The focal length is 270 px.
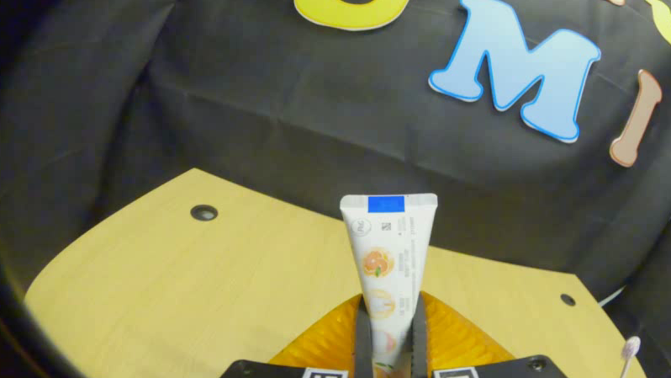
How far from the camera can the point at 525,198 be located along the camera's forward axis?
499 millimetres

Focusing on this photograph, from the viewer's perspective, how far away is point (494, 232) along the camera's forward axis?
0.545 meters

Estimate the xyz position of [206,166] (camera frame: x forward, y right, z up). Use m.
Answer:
(0.646, -0.341, 0.064)

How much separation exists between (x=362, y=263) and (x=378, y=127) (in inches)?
18.27

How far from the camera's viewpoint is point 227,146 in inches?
24.19

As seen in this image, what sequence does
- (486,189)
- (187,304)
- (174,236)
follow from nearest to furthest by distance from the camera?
(187,304), (174,236), (486,189)

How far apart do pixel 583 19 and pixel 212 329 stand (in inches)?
37.32

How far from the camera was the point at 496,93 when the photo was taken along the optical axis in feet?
1.415

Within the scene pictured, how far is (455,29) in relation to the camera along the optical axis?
404 millimetres

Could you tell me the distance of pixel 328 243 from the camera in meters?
0.515

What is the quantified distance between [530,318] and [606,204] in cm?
43.2

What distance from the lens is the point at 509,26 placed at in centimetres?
35.9

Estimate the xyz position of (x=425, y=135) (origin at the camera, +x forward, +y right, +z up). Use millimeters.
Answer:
(507, 178, 124)

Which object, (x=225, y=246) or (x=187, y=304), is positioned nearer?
(x=187, y=304)

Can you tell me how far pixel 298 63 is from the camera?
1.657 feet

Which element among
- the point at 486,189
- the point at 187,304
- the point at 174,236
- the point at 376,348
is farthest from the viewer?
the point at 486,189

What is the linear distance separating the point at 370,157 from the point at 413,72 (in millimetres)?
217

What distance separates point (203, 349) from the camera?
0.782ft

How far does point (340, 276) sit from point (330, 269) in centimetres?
2.2

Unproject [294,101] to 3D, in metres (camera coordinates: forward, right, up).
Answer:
(0.539, -0.092, 0.207)

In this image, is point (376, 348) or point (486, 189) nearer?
point (376, 348)

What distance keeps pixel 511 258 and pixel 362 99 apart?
1.878 ft

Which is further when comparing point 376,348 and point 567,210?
point 567,210
